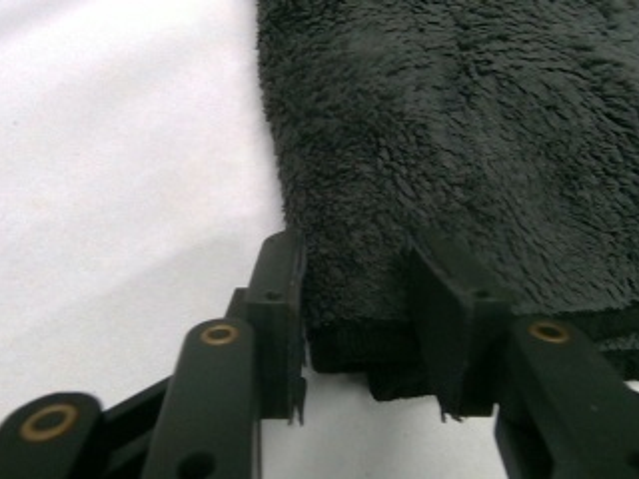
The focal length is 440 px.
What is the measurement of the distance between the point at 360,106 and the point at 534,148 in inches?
2.09

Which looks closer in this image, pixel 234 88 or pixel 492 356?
pixel 492 356

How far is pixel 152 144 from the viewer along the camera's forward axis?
0.128 metres

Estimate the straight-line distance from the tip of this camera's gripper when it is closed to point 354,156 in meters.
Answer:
0.029

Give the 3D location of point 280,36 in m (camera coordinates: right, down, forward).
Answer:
(-0.012, -0.064, 0.135)

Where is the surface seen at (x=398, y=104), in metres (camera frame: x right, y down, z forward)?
(0.022, -0.038, 0.121)

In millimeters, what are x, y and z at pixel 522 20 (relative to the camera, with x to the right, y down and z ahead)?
(70, -75, 149)

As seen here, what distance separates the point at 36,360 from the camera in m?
0.105

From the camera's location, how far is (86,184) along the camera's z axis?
4.78 inches

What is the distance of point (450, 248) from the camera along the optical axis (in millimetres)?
93

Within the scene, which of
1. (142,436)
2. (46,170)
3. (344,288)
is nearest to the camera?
(142,436)

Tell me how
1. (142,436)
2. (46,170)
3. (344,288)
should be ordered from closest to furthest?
1. (142,436)
2. (344,288)
3. (46,170)

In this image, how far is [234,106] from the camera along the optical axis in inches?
5.40

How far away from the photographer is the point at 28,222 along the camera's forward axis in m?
0.115

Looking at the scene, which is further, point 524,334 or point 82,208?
point 82,208

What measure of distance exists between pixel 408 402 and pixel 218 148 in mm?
89

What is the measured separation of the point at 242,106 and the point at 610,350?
122 mm

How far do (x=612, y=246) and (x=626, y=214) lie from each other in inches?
0.45

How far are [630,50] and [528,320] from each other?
5.12 inches

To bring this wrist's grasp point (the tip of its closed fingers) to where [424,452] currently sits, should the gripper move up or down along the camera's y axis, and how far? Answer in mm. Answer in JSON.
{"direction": "down", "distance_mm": 47}

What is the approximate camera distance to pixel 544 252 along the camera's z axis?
0.369ft

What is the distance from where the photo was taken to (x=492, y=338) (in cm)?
7.2

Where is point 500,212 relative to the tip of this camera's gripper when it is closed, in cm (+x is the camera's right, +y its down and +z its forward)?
(4.0, -1.5, 0.2)

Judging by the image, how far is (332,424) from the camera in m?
0.110

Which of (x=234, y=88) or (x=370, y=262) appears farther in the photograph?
(x=234, y=88)

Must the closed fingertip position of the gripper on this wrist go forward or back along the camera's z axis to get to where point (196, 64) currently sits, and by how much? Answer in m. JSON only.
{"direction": "forward", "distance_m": 0.027}

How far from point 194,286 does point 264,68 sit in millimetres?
69
